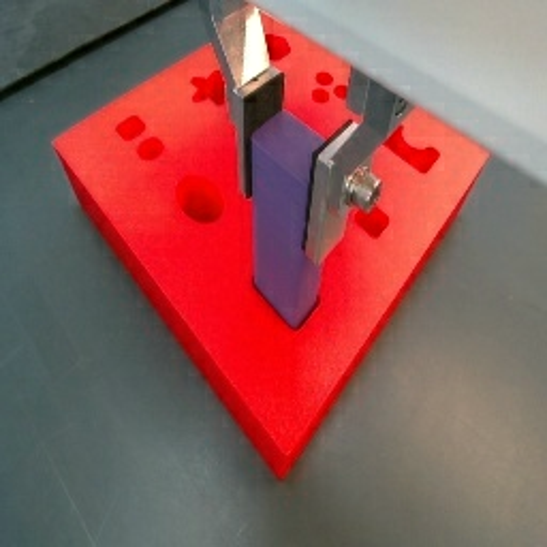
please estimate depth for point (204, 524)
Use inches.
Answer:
about 7.1 in
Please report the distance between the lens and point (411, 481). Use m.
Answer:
about 0.192 m
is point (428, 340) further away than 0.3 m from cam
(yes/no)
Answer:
no
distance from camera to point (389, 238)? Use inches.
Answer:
about 8.2 in
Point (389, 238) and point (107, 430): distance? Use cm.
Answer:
about 19.3 cm
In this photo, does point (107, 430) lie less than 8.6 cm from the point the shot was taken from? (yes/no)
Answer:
no
